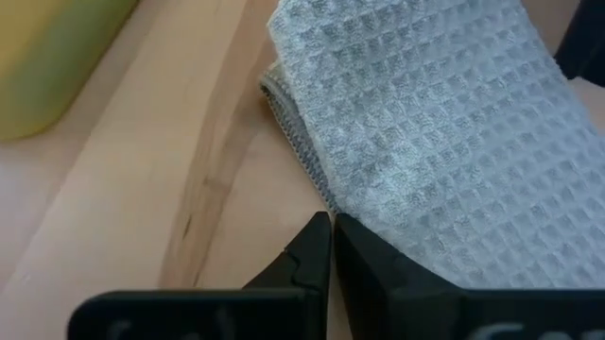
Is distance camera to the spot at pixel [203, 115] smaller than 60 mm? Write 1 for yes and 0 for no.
0
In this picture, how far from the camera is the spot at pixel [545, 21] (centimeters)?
14.6 cm
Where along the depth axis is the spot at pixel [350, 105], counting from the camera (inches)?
4.1 in
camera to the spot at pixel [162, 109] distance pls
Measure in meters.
0.110 m
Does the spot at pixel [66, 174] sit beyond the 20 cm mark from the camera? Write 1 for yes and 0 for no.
0
